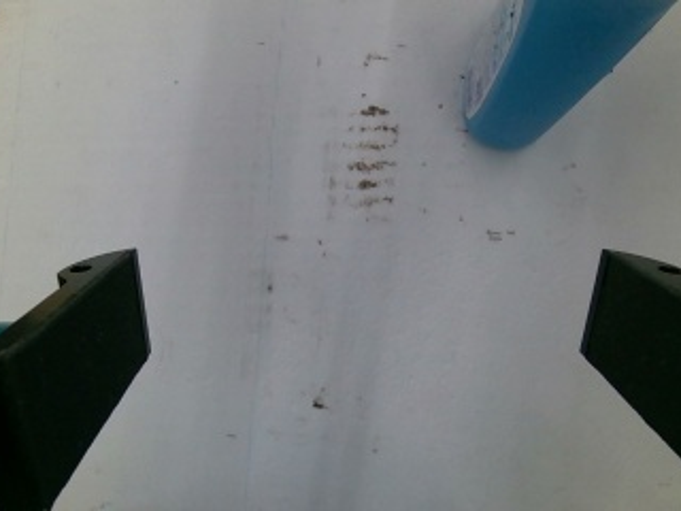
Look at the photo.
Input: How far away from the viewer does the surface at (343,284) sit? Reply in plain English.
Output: Along the camera's viewing axis, the surface at (343,284) is 27.9 cm out.
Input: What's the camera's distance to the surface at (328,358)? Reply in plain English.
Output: The surface at (328,358) is at a depth of 27.8 cm.
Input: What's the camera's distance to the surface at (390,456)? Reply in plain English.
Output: By my estimate, the surface at (390,456) is 27.2 cm from the camera.
